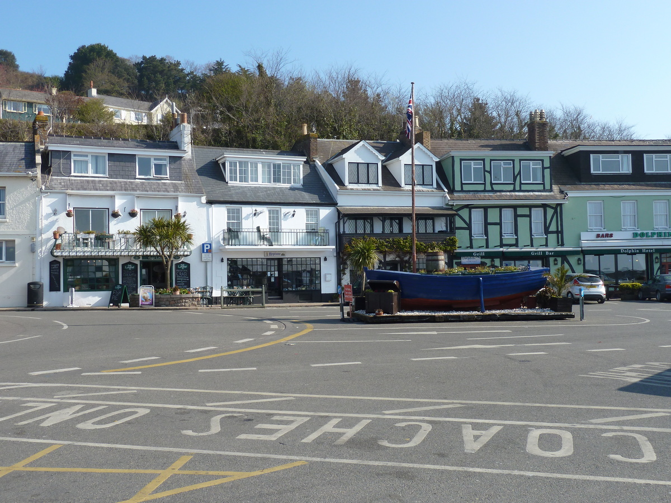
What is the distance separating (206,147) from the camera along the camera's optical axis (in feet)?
129

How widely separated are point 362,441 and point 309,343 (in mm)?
8364

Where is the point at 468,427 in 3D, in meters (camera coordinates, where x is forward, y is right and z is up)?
(6.63, 1.45, -1.91)

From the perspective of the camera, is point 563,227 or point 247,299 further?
point 563,227

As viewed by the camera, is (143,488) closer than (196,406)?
Yes

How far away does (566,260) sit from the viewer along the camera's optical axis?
39938 millimetres

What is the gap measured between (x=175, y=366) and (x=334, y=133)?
40027 mm

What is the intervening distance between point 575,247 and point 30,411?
37.9 metres

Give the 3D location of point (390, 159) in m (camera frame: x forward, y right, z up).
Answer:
(40.69, 3.67, 6.17)

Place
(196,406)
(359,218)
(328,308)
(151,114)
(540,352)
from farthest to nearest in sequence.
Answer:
(151,114) > (359,218) > (328,308) > (540,352) > (196,406)

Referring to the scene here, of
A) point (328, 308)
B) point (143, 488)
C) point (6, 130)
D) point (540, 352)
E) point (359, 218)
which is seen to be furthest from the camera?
point (6, 130)

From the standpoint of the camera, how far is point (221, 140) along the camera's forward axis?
50.2 metres

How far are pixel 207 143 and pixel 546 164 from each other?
26.5 m

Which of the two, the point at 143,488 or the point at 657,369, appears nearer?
the point at 143,488

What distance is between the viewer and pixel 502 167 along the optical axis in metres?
40.4

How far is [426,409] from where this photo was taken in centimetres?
750

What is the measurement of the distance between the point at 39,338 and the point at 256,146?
33.8 m

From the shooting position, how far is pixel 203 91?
185ft

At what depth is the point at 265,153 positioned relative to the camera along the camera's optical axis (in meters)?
39.0

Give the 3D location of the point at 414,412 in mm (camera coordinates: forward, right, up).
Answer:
(7379, 950, -1944)

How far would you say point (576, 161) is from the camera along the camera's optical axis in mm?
42000

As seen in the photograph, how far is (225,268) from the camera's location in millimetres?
35344

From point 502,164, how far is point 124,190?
23.7 meters
